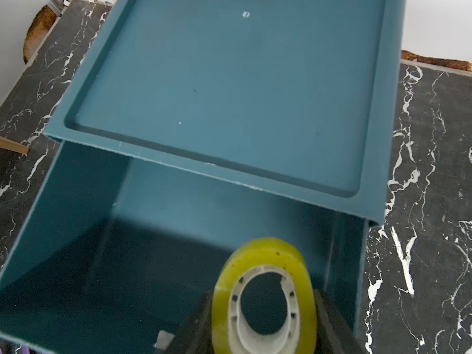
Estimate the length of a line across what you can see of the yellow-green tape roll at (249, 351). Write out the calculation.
True size ≈ 3.8 cm
Edges: (212, 305), (314, 305)
Size in the image = 314 − 212 = 102 px
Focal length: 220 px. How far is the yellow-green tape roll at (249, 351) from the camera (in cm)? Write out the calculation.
Distance = focal length × true size ÷ size in the image = 220 × 3.8 ÷ 102 = 8.2 cm
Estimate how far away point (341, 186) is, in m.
0.10
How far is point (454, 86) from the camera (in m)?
0.36
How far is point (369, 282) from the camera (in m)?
0.29
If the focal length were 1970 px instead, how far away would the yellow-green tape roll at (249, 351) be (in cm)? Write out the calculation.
Distance = focal length × true size ÷ size in the image = 1970 × 3.8 ÷ 102 = 73.4 cm
